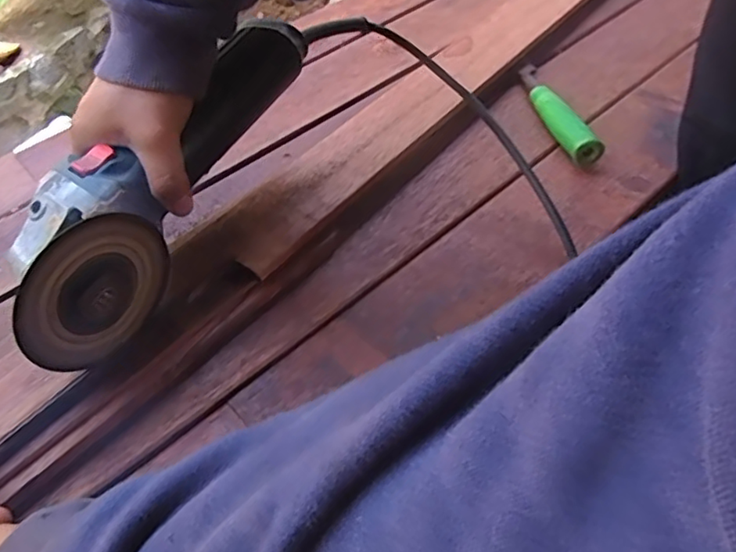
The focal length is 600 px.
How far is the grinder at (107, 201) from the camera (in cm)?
41.4
